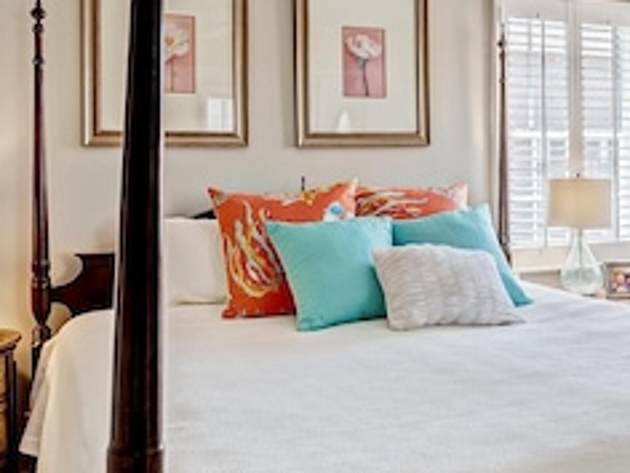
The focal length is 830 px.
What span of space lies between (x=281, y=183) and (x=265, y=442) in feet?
7.69

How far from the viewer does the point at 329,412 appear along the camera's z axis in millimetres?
1813

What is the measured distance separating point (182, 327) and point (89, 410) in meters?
0.81

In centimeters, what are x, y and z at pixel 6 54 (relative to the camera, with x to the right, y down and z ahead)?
(-123, -74, 343)

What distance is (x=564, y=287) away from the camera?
4.12 m

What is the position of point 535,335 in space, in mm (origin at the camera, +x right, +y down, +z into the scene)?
(675, 296, 2524)

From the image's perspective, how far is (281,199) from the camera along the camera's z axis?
3.37 m

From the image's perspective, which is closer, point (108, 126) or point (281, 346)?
point (281, 346)

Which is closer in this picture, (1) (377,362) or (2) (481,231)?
(1) (377,362)

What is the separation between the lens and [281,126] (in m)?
3.88

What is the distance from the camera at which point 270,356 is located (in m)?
2.38

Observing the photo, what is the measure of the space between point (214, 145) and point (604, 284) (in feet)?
7.30

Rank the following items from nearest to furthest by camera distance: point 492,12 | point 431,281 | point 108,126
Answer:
point 431,281
point 108,126
point 492,12

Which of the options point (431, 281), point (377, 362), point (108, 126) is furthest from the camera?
point (108, 126)

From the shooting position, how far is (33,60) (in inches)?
135

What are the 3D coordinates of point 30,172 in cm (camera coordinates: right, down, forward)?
(-114, -27, 348)

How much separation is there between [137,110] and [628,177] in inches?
162

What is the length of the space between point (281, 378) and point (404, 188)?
2.06m

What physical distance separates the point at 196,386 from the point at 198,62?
6.51ft

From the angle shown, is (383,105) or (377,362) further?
(383,105)

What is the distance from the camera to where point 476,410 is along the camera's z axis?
5.85 ft

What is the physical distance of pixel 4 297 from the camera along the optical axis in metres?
3.49

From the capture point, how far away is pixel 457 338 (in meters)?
2.52
